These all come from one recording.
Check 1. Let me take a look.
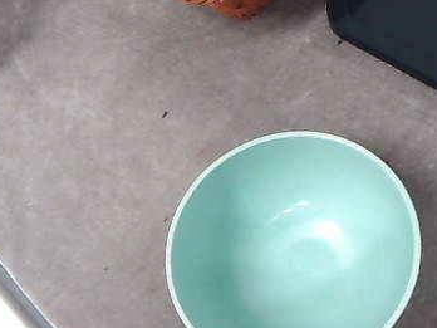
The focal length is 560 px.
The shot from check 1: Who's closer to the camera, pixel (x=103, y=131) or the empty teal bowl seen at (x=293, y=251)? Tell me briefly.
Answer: The empty teal bowl seen at (x=293, y=251) is closer.
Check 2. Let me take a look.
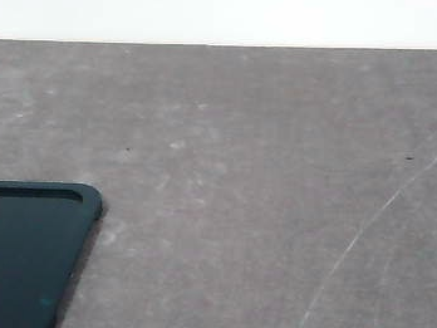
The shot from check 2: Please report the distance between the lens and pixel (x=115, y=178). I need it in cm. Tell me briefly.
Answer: About 41.3 centimeters.
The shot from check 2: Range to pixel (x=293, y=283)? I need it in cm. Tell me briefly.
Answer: Its depth is about 31.4 centimeters.
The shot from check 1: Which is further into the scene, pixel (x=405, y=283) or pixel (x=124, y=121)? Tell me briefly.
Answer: The farther one is pixel (x=124, y=121).
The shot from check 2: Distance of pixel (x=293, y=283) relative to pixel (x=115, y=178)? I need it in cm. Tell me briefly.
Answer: Close to 16.4 centimeters.
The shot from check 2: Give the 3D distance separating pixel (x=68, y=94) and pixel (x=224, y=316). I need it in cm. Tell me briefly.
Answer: About 33.7 centimeters apart.
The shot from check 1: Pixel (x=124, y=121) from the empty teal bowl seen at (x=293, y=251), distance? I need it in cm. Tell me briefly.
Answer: 15.5 centimeters or so.
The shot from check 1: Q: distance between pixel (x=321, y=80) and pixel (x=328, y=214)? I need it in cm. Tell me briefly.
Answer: Roughly 9.0 centimeters in a straight line.
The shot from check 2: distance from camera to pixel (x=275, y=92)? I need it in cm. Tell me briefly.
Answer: Close to 57.1 centimeters.
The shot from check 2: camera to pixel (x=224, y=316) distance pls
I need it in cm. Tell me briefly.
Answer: About 29.0 centimeters from the camera.
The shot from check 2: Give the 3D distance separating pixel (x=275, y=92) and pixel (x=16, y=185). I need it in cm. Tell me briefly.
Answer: It comes to 28.0 centimeters.
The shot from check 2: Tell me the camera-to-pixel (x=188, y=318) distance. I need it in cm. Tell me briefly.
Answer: Looks like 28.7 centimeters.
